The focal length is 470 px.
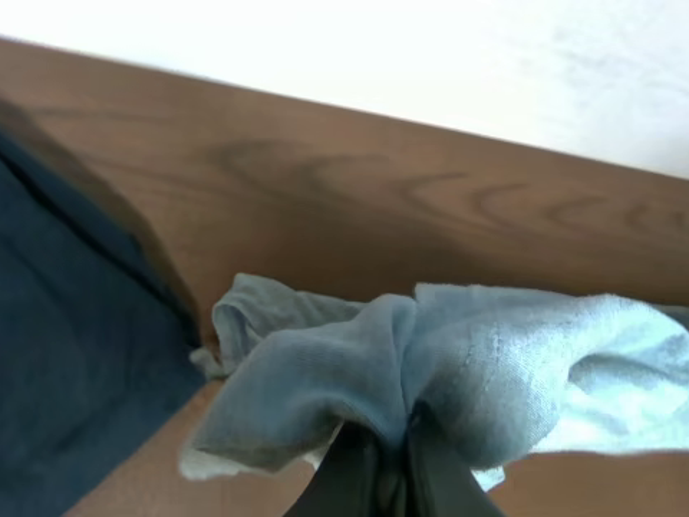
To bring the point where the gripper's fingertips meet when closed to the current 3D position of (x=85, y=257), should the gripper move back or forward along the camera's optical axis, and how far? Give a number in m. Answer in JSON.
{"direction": "forward", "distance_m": 0.223}

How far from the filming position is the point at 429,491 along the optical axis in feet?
0.20

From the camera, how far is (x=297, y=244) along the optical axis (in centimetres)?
46.3

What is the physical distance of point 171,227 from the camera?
1.447ft

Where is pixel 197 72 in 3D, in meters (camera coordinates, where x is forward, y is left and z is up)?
(0.512, 0.155, 0.197)

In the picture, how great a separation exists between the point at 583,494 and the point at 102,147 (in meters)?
0.56

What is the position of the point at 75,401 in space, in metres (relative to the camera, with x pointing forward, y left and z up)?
(0.291, 0.158, -0.084)

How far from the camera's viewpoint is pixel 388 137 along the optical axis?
1.801 ft

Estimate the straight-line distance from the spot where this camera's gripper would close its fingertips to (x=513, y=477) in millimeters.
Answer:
392

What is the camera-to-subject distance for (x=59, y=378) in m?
0.28

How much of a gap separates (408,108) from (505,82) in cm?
11.5

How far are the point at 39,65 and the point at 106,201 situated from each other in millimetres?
163

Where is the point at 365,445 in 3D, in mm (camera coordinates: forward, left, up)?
(73, -3, -29)

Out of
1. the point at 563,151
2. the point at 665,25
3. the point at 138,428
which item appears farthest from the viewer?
the point at 563,151

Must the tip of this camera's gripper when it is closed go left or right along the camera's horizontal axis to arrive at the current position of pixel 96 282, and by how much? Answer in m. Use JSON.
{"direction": "left", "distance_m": 0.166}

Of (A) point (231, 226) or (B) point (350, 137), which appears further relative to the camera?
(B) point (350, 137)

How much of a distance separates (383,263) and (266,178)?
14.8cm

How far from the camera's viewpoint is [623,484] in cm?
43.7

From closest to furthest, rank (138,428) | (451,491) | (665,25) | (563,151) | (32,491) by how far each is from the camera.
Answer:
(451,491), (32,491), (138,428), (665,25), (563,151)

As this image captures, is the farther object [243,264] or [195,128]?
[195,128]

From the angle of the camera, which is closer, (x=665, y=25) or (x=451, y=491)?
(x=451, y=491)

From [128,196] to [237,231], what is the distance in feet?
0.33

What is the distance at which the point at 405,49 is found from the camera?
47.5 cm

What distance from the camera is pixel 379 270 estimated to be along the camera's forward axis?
47.4 centimetres

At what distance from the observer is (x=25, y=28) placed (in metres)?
0.47

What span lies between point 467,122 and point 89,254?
43.7 cm

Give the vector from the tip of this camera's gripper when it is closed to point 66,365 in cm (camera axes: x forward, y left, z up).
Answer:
(19.3, 17.0, -2.8)
